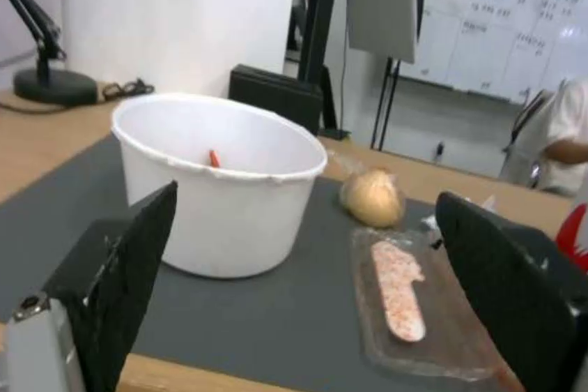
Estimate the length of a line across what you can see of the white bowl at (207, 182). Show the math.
Real size: about 21.5 cm
Endpoints: (184, 270), (229, 100)
Apparent size = sqrt((229 - 184)^2 + (270 - 100)^2) = 176 px
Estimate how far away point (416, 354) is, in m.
0.305
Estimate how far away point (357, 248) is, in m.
0.430
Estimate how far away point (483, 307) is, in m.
0.099
